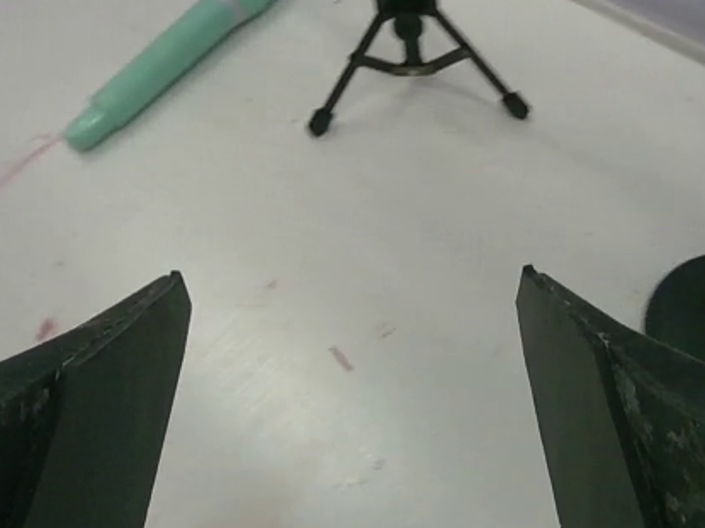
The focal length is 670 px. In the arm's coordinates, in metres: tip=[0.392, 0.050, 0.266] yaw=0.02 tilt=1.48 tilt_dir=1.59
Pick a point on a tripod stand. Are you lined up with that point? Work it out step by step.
Tripod stand: pixel (410, 46)
Where the gripper would land, going straight down: (417, 507)
Gap right in the picture ≈ 0.011 m
Gap up in the picture ≈ 0.298 m
Picture right, in the arm's axes = (cos(yaw), sin(yaw)) = (cos(0.02), sin(0.02)) = (1.000, 0.020)
Picture up, in the arm's axes = (-sin(yaw), cos(yaw)) = (-0.020, 1.000)
Move = gap right × picture right + gap up × picture up = 0.011 × (1.000, 0.020) + 0.298 × (-0.020, 1.000) = (0.005, 0.298) m
Goal = tip + move = (0.392, 0.050) + (0.005, 0.298) = (0.397, 0.348) m
Length of the move = √(0.005² + 0.298²) = 0.298 m
Lined up (within 0.02 m)? 0.298 ≥ 0.02, so no
